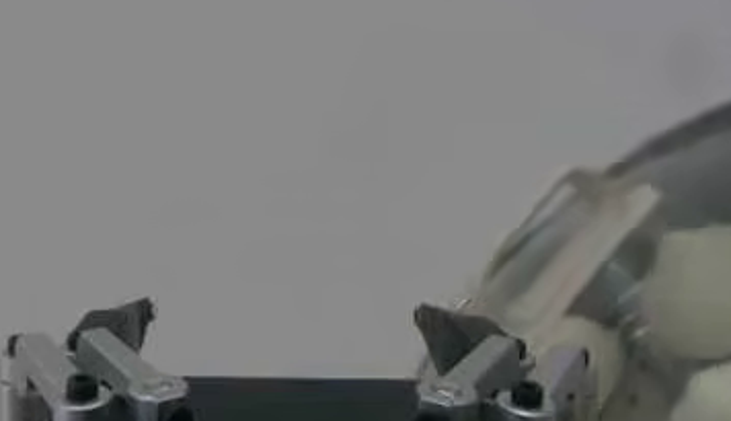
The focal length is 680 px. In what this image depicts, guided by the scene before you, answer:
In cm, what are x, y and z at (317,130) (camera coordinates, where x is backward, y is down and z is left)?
(-69.8, -8.3, 5.2)

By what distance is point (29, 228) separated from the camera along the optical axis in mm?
641

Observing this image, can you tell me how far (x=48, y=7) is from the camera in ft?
2.076

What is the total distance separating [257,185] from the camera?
0.684 m

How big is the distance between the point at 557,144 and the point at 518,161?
0.041m

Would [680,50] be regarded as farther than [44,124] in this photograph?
Yes

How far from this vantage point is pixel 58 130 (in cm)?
64.9

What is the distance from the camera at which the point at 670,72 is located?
2.312ft

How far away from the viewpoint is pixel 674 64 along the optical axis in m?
0.705

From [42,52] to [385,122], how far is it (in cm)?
36.0

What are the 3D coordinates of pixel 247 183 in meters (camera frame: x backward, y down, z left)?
(-0.683, -0.027, 0.122)

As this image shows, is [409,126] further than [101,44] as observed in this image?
Yes

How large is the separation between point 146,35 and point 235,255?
0.794ft

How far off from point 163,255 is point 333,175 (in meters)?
0.191

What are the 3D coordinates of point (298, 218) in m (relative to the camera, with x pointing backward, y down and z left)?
(-0.690, 0.008, 0.070)

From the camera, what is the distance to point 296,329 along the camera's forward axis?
0.685 meters

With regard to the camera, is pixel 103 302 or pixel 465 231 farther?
pixel 465 231

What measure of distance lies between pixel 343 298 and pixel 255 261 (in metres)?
0.096

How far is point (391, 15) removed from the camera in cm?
70.9

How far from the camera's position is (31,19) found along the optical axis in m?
0.631

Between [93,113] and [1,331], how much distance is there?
23.5 centimetres
